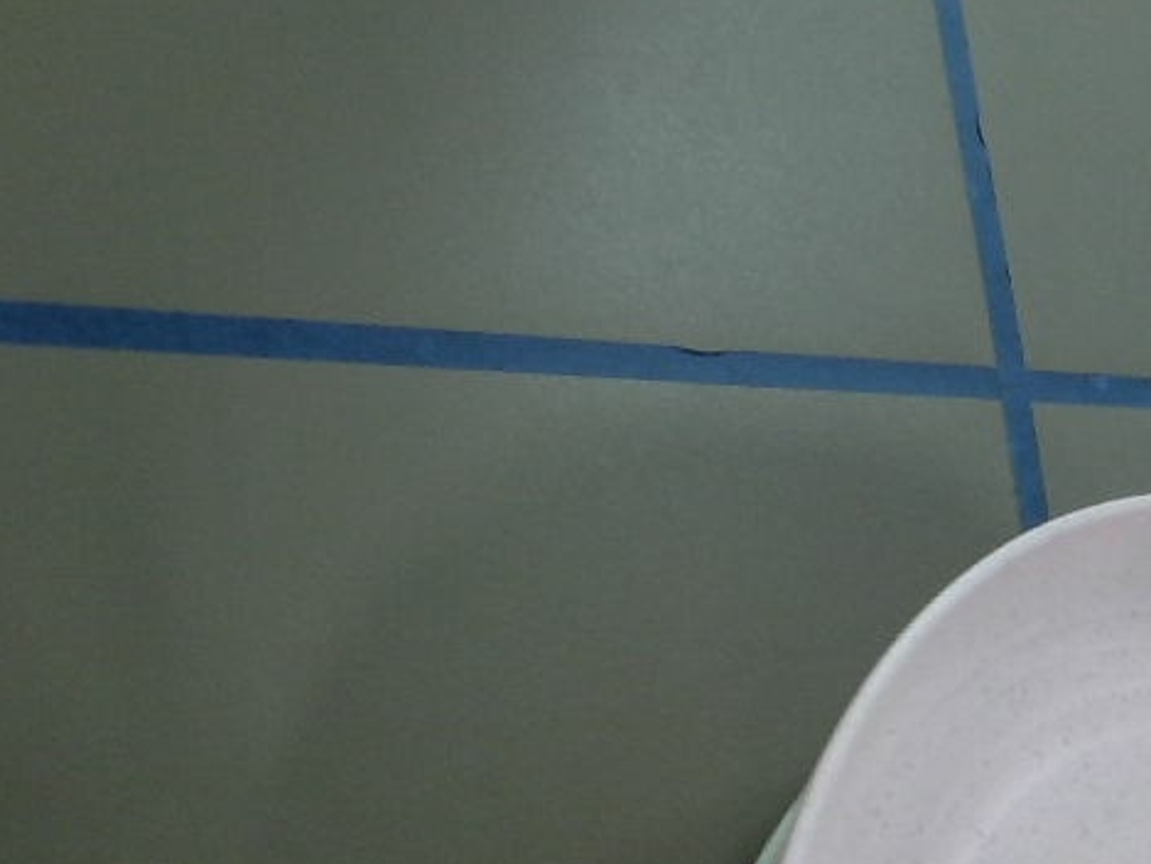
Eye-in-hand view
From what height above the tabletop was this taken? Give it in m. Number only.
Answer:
0.257
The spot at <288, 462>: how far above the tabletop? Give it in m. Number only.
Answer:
0.000
